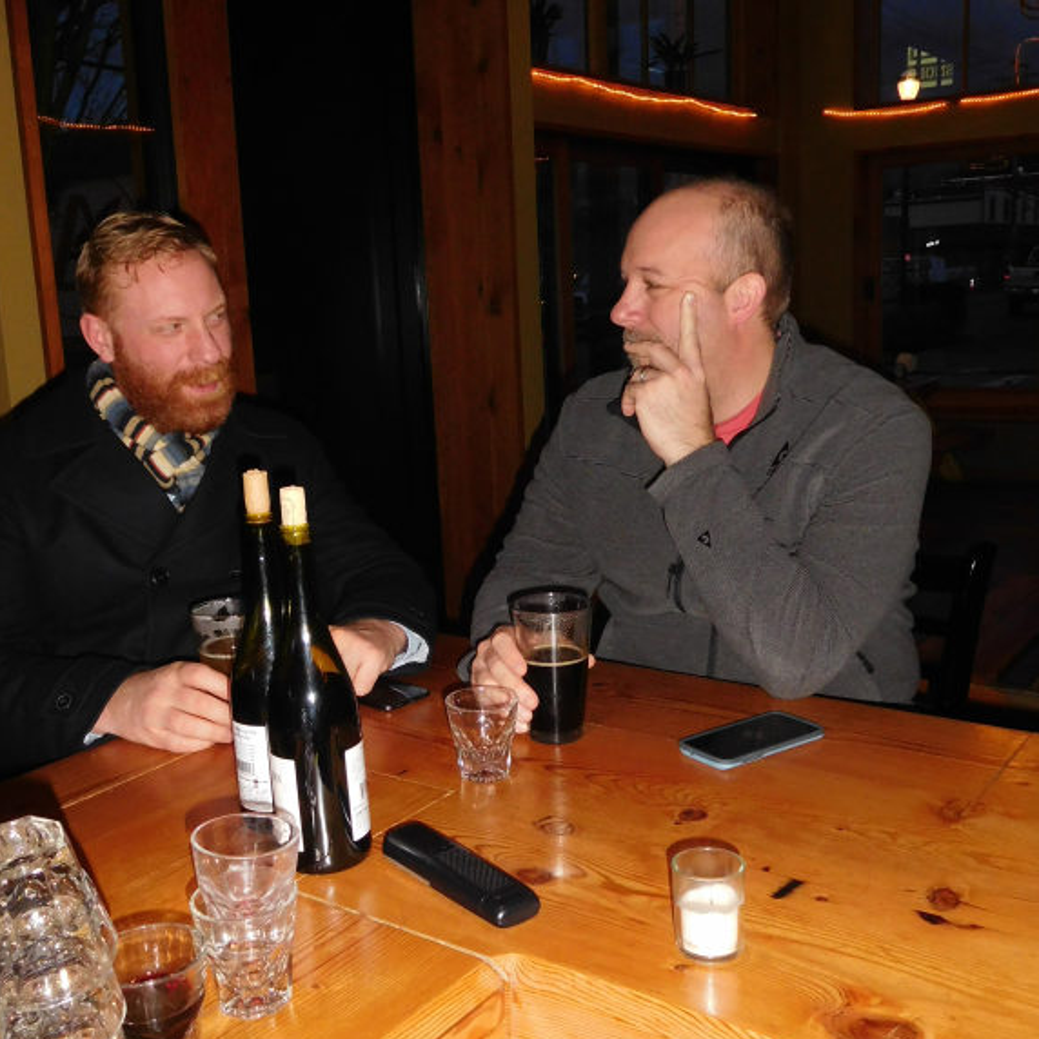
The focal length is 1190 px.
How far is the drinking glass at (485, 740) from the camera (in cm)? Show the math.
Opposite edges: (480, 685), (481, 783)
Physical span ≈ 11.6 cm
Apparent span = √((481 - 480)² + (783 - 685)²) = 98 px
Distance = focal length · physical span / apparent span = 1190 · 11.6 / 98 = 140.9 cm
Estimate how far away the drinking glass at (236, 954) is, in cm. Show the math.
Opposite edges: (195, 889), (276, 1012)
Physical span ≈ 12.1 cm
Apparent span = √((276 - 195)² + (1012 - 889)²) = 147 px
Distance = focal length · physical span / apparent span = 1190 · 12.1 / 147 = 98.0 cm
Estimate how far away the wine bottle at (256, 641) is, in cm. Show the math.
Opposite edges: (261, 468), (250, 811)
Physical span ≈ 38.7 cm
Apparent span = √((261 - 250)² + (811 - 468)²) = 343 px
Distance = focal length · physical span / apparent span = 1190 · 38.7 / 343 = 134.3 cm
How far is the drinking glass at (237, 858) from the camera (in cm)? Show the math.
Opposite edges: (192, 863), (297, 863)
Physical span ≈ 8.9 cm
Apparent span = 297 - 192 = 105 px
Distance = focal length · physical span / apparent span = 1190 · 8.9 / 105 = 100.9 cm
